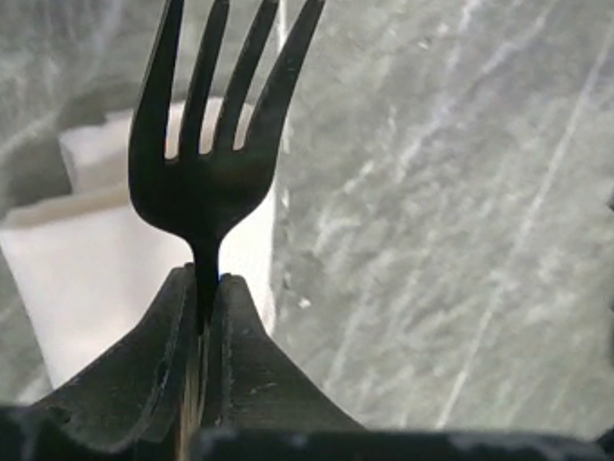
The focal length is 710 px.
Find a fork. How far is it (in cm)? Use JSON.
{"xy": [194, 196], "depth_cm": 13.0}
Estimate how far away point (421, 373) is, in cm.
38.7
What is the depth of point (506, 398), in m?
0.45
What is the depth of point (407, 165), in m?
0.31
